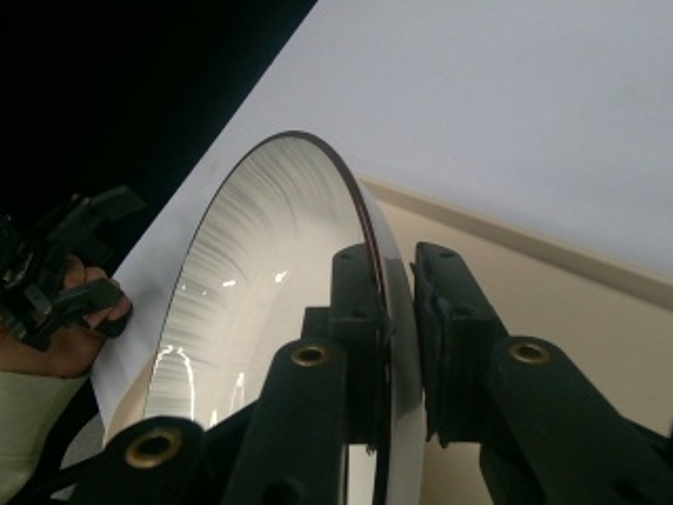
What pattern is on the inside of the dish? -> Grey streaks running in from the rim
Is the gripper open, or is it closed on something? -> The gripper is closed on the rim of a shallow, light-coloured dish.
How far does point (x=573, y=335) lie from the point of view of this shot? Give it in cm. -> 18.2cm.
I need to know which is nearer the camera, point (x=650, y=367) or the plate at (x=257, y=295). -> Point (x=650, y=367).
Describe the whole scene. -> A dark gripper with brass-coloured fittings holds a glossy, light-coloured dish tilted up on its edge. Behind it are a beige tray-like surface and a plain white surface, with a dark area at the upper left. On the left, a person's hand is next to another dark gripper-like device.
